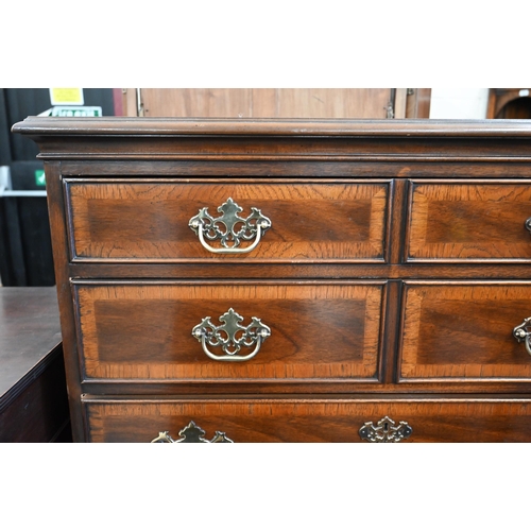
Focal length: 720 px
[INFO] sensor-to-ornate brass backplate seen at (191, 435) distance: 41.8 inches
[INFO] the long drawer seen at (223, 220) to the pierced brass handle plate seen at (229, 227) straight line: 0.5 inches
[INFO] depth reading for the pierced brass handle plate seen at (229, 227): 38.7 inches
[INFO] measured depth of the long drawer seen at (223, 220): 38.5 inches
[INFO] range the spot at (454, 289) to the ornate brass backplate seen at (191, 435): 17.2 inches
